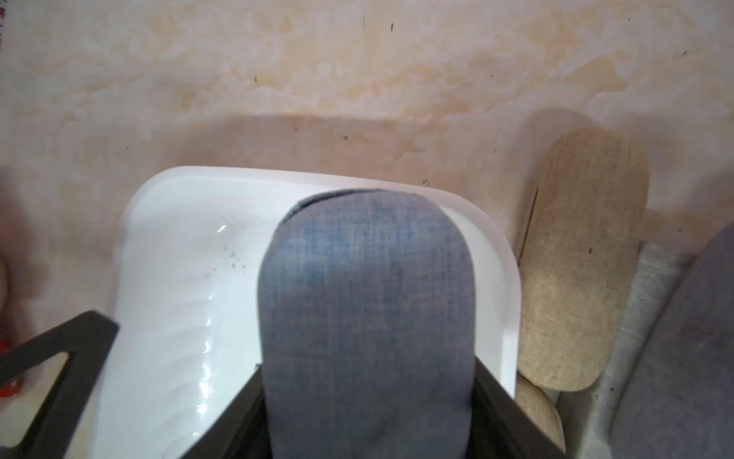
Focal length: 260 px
Prompt: Which is nearer in depth, point (x=430, y=108) or point (x=70, y=411)?
Response: Point (x=70, y=411)

Prompt: Distance of point (x=104, y=94) from the lens?
Response: 10.2 in

Prompt: Check whether the distance from the camera to point (x=112, y=184) exceeds 4.4 in. (Y/N)
Response: Y

Prompt: Which of the two, point (x=646, y=100) or point (x=184, y=144), is further from the camera?
Response: Point (x=184, y=144)

Prompt: Tell me how far into the scene point (x=133, y=20) sits, measured from the camera.
Response: 10.2 in

